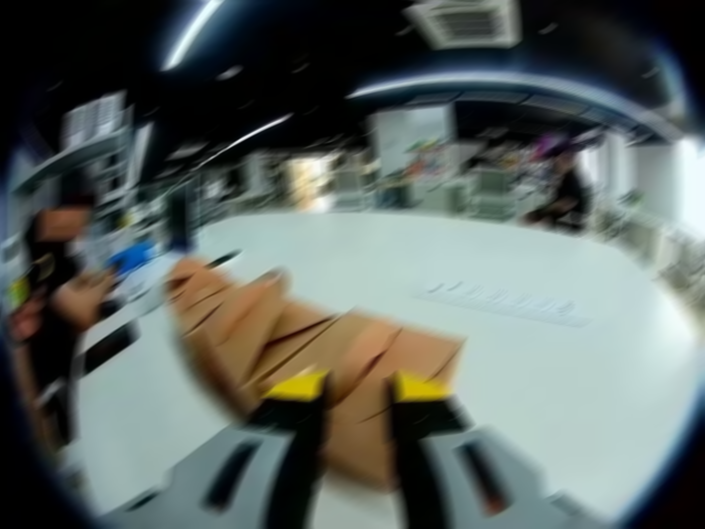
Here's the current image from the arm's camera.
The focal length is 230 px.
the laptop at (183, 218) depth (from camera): 0.59 m
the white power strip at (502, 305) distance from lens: 0.29 m
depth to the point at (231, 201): 4.61 m
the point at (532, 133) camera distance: 3.78 m
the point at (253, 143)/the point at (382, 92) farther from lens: the point at (253, 143)
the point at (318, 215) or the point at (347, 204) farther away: the point at (347, 204)
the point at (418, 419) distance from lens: 0.07 m
